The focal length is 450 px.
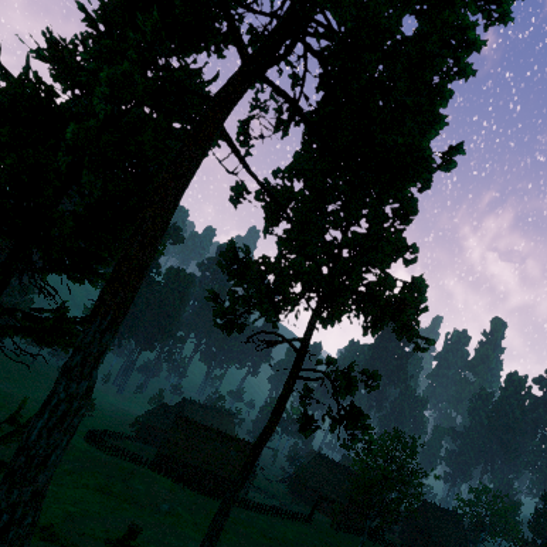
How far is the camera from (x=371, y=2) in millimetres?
17165

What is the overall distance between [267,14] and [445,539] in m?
77.9

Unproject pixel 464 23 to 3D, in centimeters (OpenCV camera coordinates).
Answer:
(520, -669, 1198)

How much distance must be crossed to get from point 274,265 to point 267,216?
7.65ft

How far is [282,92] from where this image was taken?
654 inches

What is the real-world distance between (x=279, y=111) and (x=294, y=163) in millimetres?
3226

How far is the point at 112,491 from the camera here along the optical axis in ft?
143

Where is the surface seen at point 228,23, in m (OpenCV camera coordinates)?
(-1.23, -7.98, 15.60)

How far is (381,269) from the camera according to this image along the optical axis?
18.9m

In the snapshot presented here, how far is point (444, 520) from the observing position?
231 ft

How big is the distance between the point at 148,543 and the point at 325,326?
25811 millimetres

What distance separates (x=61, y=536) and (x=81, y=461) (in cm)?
1703

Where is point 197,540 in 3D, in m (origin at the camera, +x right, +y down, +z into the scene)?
(-6.37, 23.72, 40.14)

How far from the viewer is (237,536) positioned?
44496 mm

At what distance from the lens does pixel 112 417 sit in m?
81.6

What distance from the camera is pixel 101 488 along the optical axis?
43552 mm

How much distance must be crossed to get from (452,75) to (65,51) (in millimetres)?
17498

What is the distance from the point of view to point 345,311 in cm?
1768
